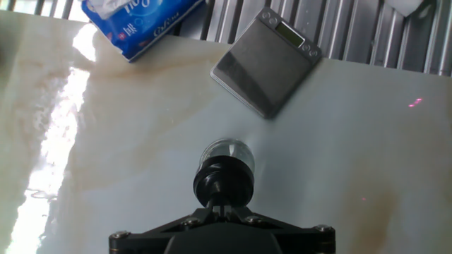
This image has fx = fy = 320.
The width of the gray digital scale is 4.1 in.
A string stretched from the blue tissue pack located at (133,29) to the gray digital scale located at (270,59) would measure 7.3 in.
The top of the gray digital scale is 0.7 in above the table.
